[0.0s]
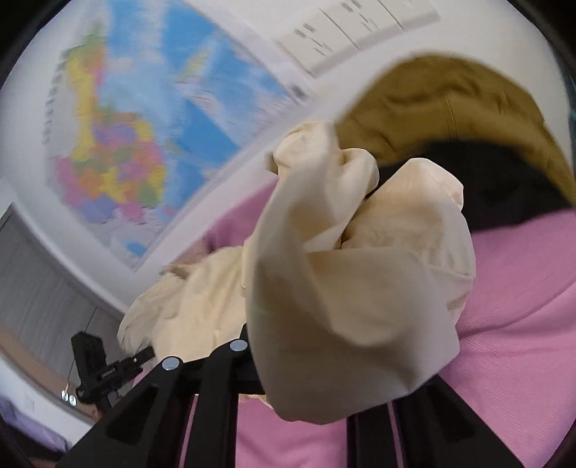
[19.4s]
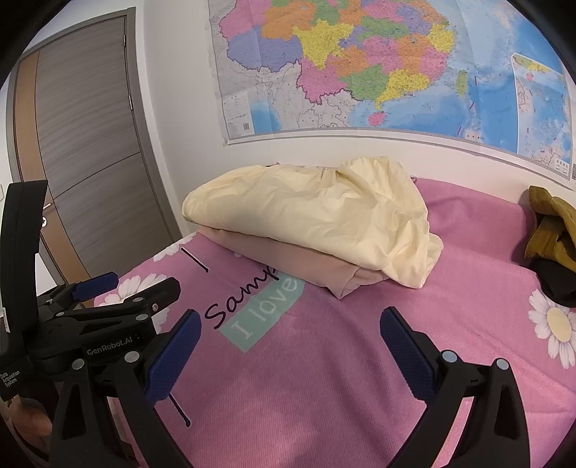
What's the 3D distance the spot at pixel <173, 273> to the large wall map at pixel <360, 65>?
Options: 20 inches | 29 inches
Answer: 20 inches
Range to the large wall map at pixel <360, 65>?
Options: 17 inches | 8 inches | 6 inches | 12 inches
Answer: 12 inches
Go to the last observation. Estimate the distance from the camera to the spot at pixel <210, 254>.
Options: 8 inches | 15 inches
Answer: 15 inches
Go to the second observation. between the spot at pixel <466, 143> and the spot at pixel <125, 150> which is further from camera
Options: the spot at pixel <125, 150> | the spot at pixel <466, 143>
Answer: the spot at pixel <125, 150>
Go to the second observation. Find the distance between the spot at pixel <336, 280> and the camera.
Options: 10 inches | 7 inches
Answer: 10 inches
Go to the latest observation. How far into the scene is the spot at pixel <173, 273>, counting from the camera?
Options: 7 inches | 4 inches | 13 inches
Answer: 13 inches
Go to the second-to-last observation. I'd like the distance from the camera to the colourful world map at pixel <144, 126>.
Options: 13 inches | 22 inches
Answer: 13 inches
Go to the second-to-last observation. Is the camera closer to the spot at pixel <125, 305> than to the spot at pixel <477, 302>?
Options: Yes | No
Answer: No
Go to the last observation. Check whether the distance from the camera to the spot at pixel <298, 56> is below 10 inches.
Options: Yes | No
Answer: No
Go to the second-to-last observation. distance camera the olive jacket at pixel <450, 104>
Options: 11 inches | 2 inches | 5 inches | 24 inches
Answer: 5 inches
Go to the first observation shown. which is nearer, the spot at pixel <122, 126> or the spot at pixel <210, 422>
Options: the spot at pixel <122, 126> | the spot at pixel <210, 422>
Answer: the spot at pixel <210, 422>
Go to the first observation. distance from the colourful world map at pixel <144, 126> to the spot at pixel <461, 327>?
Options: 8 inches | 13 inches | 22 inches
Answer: 22 inches
